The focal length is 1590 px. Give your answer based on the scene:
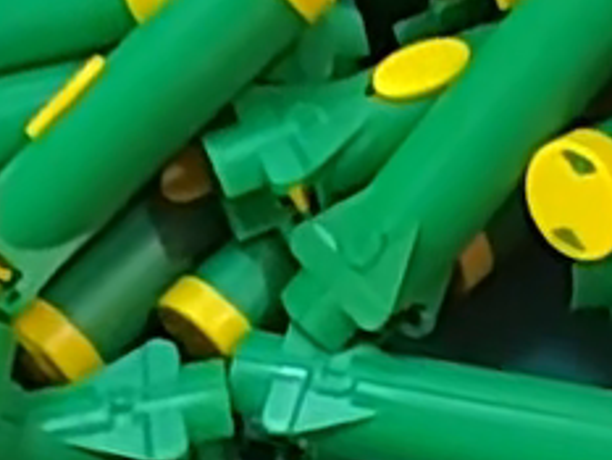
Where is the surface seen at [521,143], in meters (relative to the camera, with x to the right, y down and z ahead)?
(0.034, -0.014, 0.249)

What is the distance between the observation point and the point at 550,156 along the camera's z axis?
244 mm

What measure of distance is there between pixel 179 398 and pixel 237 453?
1.6 cm

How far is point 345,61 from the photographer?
274 millimetres

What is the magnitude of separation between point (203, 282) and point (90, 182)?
0.026 m

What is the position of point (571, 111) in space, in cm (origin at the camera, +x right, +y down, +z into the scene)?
(4.1, -1.8, 24.6)

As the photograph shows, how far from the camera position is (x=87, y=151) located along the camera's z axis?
0.844ft

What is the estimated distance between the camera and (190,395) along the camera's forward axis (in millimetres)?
254

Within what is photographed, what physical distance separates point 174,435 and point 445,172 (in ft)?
0.194

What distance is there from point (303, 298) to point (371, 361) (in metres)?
0.015

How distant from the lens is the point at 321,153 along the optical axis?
0.258 m

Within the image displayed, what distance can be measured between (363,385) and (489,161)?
0.134ft

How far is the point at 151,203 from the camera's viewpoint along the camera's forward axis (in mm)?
279

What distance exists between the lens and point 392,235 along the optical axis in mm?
252

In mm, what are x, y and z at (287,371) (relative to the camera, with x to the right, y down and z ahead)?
(-3, 23, 256)

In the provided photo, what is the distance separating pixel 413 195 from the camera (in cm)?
25.2

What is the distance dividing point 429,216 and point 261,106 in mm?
35

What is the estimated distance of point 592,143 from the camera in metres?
0.240
